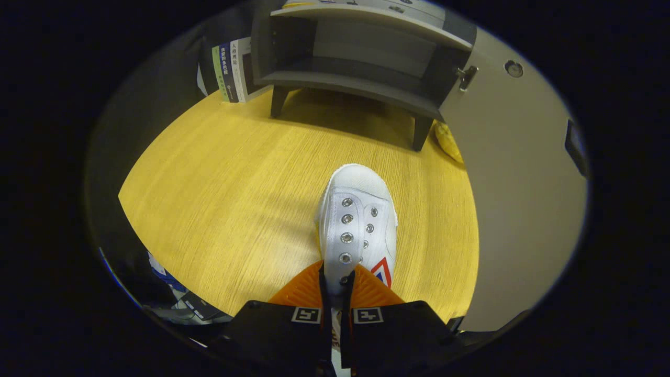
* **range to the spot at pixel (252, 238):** 0.211 m.
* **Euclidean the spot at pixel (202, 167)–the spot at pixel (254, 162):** 0.120 m.
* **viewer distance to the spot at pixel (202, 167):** 0.252 m.
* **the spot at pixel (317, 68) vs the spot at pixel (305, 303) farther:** The spot at pixel (317, 68).
